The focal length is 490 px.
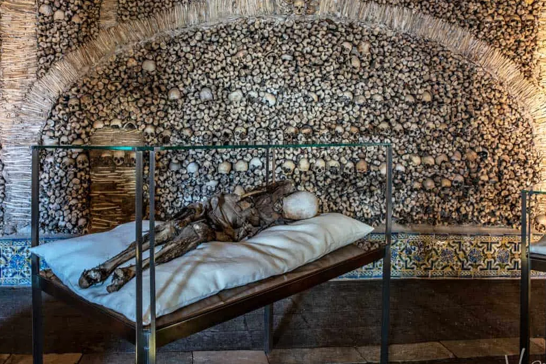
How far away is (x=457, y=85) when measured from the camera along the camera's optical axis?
436cm

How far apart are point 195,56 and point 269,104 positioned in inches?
29.0

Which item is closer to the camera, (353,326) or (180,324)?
(180,324)

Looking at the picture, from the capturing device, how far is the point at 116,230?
211 cm

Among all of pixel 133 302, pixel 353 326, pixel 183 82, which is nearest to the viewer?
pixel 133 302

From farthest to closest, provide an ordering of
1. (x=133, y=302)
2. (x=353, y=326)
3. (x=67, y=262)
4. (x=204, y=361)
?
(x=353, y=326)
(x=204, y=361)
(x=67, y=262)
(x=133, y=302)

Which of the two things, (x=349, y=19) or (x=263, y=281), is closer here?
(x=263, y=281)

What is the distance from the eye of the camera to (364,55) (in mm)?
4271

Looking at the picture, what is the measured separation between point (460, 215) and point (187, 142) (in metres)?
2.50

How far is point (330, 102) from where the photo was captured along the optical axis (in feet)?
14.0

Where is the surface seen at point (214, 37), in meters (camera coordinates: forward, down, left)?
(4.13, -1.23, 0.49)

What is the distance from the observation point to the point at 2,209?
398 centimetres

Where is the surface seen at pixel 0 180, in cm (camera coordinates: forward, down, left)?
(396, -1, 222)

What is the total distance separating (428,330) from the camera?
10.3ft

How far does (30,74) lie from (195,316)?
10.6 ft

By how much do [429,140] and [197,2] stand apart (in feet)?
7.69

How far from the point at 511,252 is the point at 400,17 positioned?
2341 millimetres

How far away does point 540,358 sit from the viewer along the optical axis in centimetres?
275

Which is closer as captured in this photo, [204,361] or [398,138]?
[204,361]

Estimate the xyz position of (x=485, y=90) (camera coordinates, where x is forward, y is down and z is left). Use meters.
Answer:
(4.37, -0.83, -1.91)

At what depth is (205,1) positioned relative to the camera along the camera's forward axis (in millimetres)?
4096

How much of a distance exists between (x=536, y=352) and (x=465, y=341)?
39cm

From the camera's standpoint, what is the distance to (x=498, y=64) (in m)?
4.36
